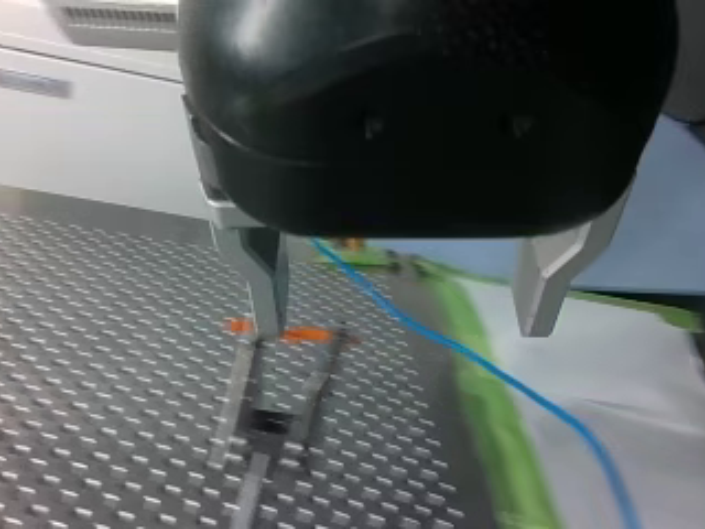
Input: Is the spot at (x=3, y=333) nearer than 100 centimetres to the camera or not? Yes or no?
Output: yes
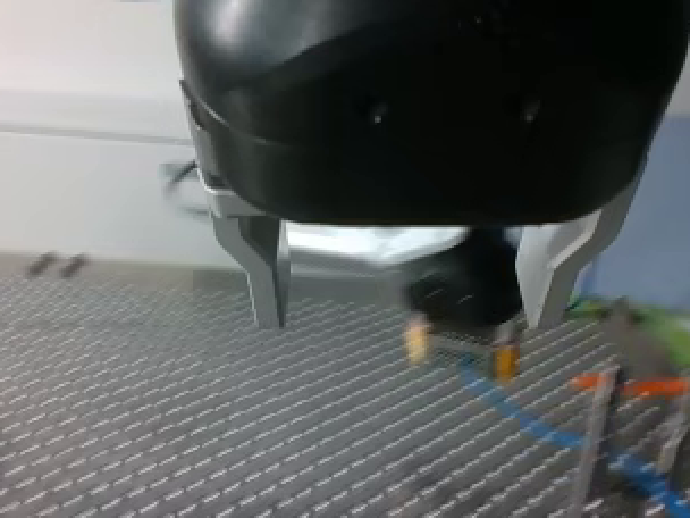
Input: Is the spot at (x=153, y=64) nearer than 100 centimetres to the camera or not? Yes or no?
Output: no
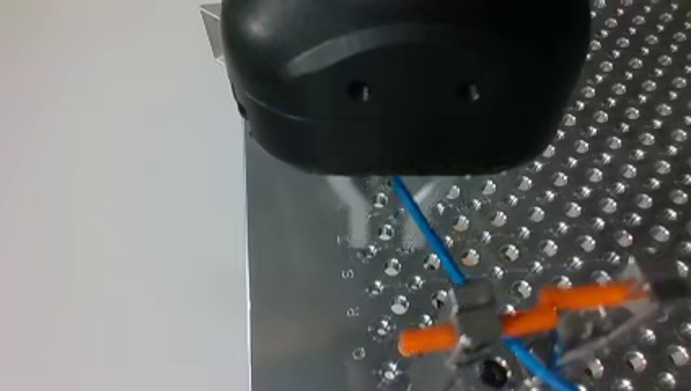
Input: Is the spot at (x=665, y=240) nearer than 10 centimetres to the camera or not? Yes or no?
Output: no
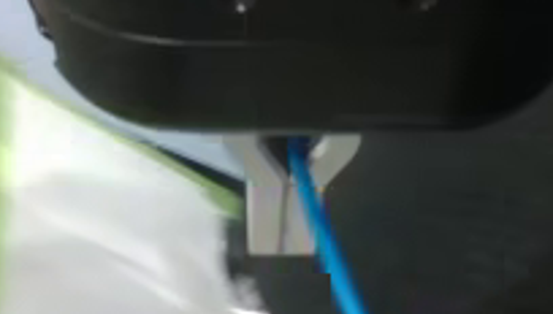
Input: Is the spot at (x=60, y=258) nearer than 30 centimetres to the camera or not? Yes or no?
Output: no
